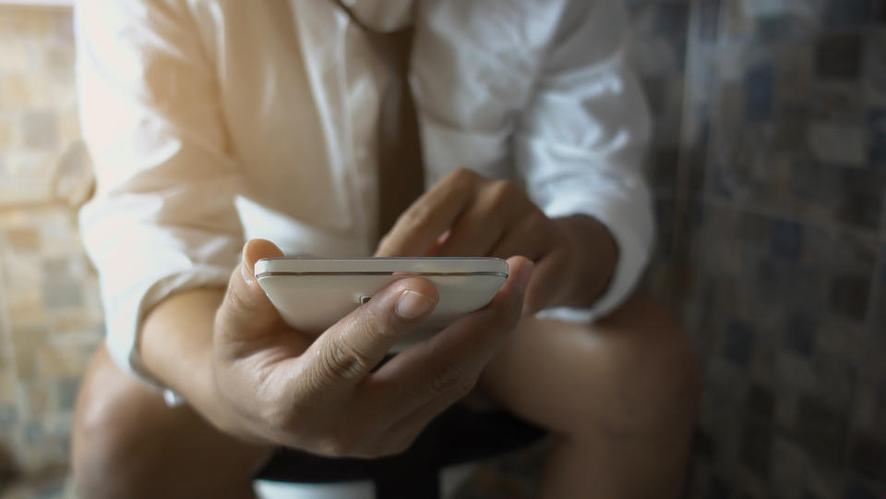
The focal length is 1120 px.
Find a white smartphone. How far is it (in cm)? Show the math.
Pixel: (365, 277)
Edge pixels: (262, 288), (506, 279)
Apparent size = sqrt((506 - 262)**2 + (288 - 279)**2) = 244 px
Actual size ~ 7.4 cm
Distance from the camera = focal length * actual size / apparent size = 1120 * 7.4 / 244 = 34.0 cm
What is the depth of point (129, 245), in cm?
47.1
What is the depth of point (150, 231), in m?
0.475
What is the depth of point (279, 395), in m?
0.376
